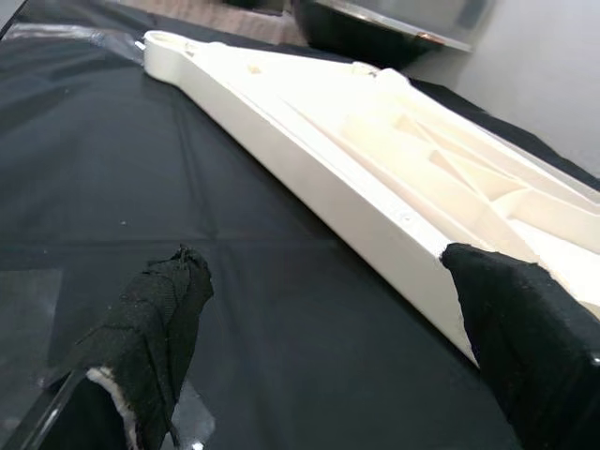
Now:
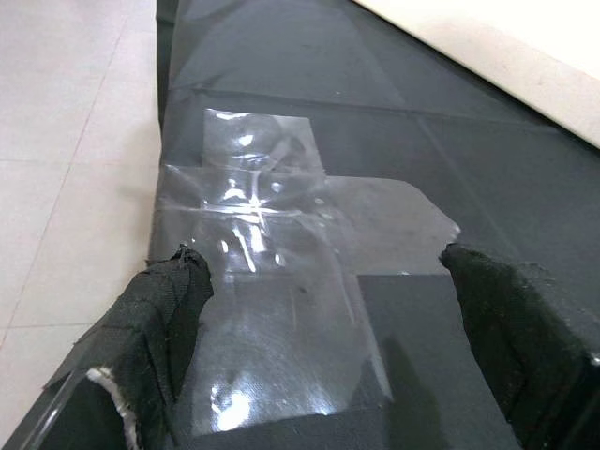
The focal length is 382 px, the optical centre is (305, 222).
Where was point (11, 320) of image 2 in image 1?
out of view
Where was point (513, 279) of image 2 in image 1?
on the gripper
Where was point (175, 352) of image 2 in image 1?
on the gripper
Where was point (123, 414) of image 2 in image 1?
on the gripper
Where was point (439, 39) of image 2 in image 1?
[266, 153]
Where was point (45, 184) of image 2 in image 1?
out of view
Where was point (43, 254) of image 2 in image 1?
out of view
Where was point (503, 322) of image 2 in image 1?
on the gripper
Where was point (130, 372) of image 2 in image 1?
on the gripper
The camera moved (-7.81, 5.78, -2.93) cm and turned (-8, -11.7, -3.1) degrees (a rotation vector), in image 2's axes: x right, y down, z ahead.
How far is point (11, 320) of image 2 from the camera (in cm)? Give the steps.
Match in image 1: out of view, so can't triangulate
Depth ≈ 76.7 cm
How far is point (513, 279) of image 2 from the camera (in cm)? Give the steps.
Match in image 1: it moves with the camera, so can't triangulate
Depth ≈ 7.4 cm
